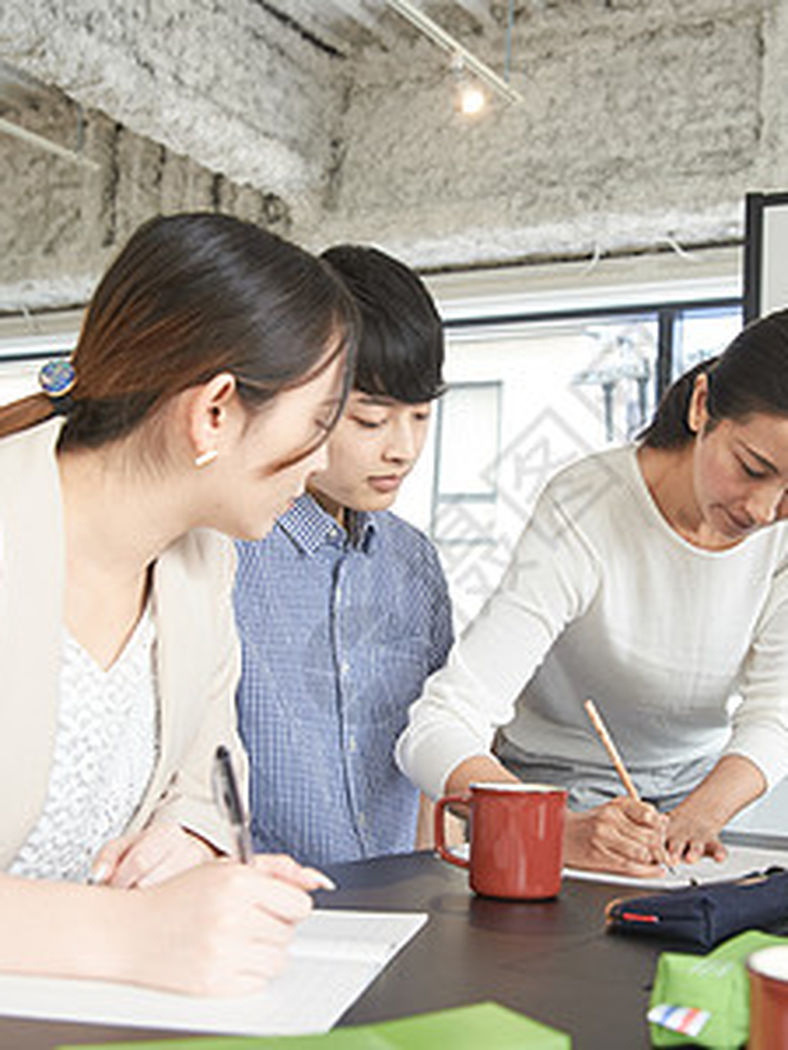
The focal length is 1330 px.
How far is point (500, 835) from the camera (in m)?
1.088
